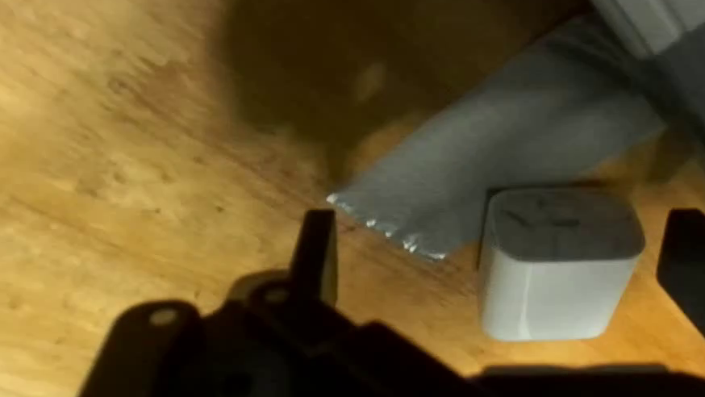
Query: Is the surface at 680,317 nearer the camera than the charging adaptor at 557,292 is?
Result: no
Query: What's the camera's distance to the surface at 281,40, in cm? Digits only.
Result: 14.8
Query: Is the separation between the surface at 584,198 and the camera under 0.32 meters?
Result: yes
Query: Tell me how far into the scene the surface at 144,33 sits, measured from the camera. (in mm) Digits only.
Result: 148
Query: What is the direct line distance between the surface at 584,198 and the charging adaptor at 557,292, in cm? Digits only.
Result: 3.0
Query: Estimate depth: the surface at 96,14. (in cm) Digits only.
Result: 14.5
